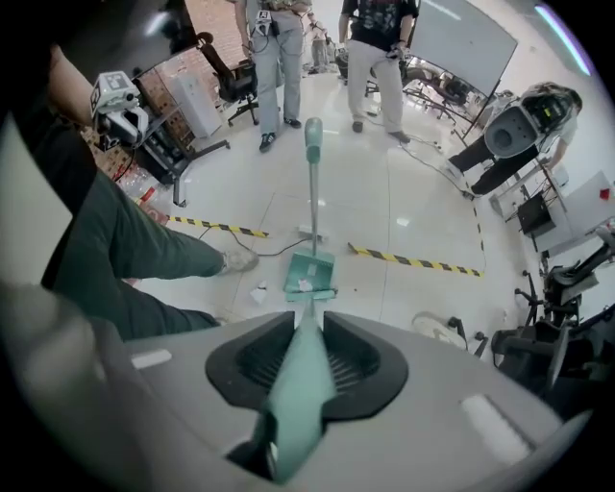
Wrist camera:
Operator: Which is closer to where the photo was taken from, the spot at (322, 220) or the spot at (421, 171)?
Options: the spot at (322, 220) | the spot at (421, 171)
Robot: the spot at (322, 220)
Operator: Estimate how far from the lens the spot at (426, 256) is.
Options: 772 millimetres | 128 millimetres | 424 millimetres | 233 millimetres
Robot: 772 millimetres
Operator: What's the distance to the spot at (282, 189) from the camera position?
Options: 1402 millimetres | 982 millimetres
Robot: 982 millimetres
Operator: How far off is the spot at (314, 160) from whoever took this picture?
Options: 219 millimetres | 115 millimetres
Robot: 219 millimetres
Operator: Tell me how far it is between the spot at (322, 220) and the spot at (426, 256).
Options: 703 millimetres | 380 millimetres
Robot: 703 millimetres
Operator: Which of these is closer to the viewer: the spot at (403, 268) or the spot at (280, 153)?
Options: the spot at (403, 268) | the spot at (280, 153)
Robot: the spot at (403, 268)
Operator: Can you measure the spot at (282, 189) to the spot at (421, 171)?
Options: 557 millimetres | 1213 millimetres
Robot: 1213 millimetres
